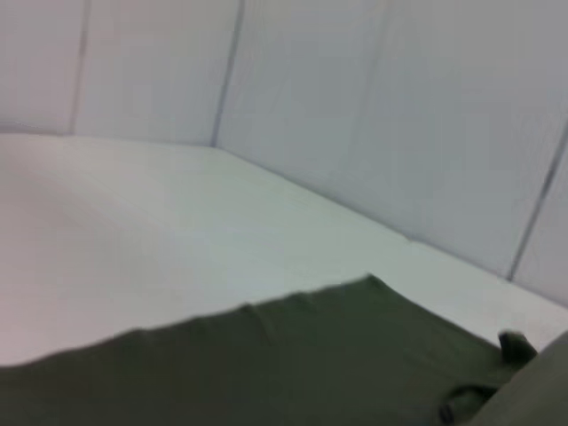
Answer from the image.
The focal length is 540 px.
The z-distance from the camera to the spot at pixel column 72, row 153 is 94 centimeters.
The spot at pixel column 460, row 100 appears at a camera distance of 96 centimeters.
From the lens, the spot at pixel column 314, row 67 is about 114 centimeters away.
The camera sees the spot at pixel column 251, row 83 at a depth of 125 centimeters.
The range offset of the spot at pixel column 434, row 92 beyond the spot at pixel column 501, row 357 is 39 centimeters.
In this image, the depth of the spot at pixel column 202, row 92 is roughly 124 centimeters.
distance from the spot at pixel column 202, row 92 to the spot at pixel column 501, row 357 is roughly 88 centimeters
